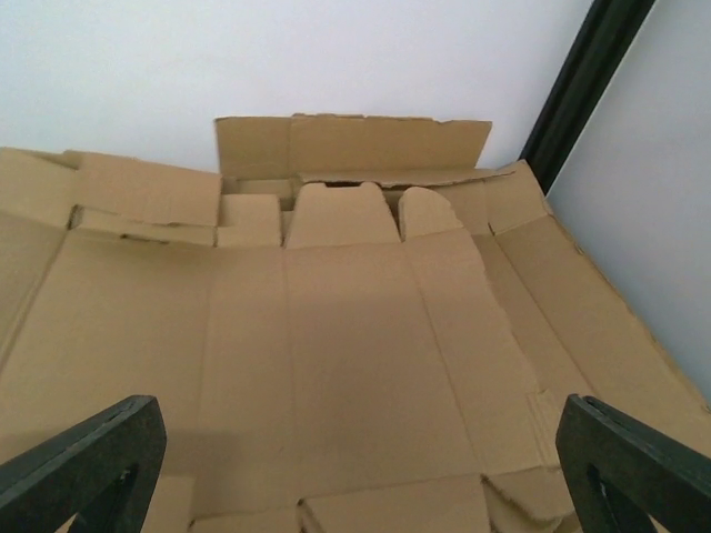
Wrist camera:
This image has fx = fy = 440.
> The box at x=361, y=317: still ahead of the fingertips after they advance 0.37 metres in the direction they face? Write 1 for yes and 0 for no.
0
